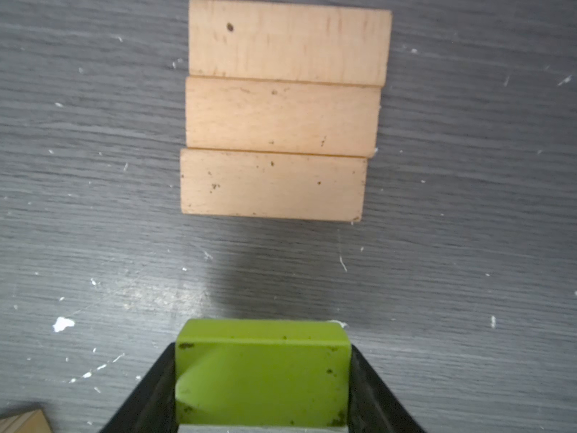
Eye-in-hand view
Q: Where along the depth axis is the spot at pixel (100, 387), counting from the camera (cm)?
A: 12.0 cm
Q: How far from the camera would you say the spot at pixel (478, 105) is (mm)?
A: 113 mm
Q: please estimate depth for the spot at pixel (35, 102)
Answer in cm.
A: 9.8 cm
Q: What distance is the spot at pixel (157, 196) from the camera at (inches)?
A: 4.2 in
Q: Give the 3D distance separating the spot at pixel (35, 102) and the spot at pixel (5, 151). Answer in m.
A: 0.026 m
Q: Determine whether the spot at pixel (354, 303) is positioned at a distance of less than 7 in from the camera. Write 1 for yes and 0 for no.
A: 1
